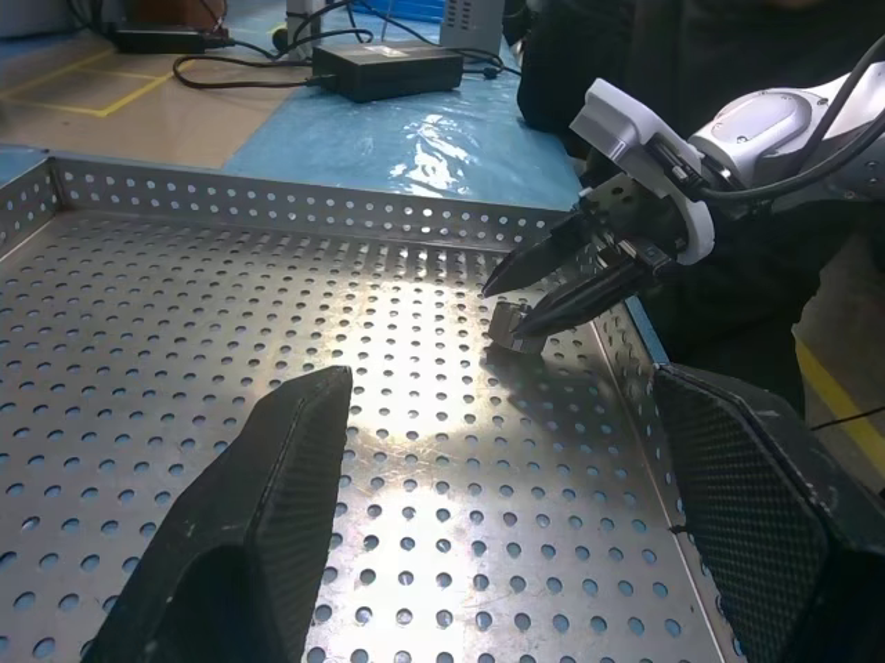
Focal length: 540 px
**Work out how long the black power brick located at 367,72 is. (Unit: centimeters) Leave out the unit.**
22.5

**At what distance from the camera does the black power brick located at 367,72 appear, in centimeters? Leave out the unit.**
70.4

